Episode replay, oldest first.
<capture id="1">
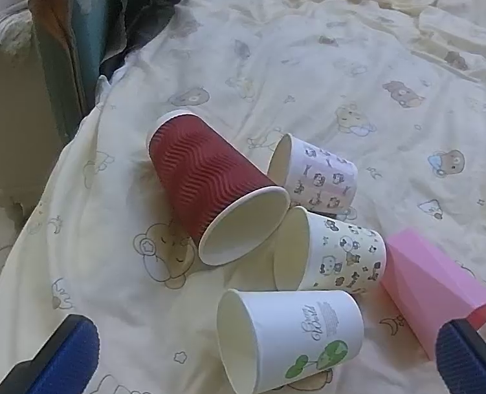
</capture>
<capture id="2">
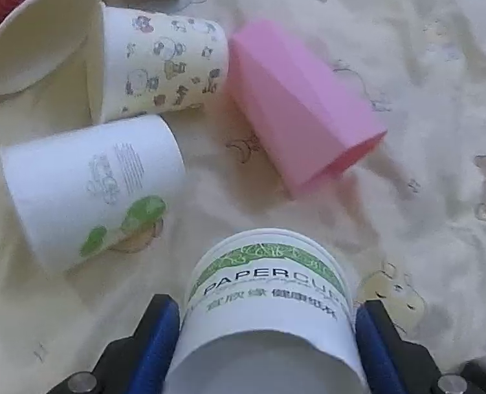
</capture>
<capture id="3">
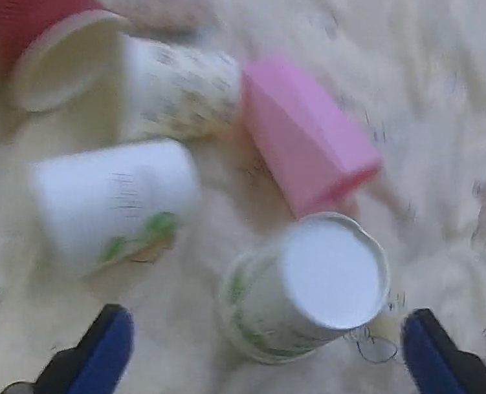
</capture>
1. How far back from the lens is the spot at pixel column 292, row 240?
approx. 0.166 m
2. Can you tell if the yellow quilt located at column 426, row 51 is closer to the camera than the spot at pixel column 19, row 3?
no
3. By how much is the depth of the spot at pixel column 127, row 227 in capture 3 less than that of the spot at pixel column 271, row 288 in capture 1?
0.124 m
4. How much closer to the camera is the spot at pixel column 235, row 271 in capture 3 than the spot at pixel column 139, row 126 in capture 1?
0.198 m
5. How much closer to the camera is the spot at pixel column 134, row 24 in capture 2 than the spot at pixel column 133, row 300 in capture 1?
0.103 m
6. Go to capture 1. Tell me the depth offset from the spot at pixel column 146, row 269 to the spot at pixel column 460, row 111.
approx. 0.217 m
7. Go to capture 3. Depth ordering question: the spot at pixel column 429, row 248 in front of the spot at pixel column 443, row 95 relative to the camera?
yes
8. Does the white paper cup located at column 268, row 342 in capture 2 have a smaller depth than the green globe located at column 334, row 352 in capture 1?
yes
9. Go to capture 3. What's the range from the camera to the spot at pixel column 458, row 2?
approx. 0.351 m
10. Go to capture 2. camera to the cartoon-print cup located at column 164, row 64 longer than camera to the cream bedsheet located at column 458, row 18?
no
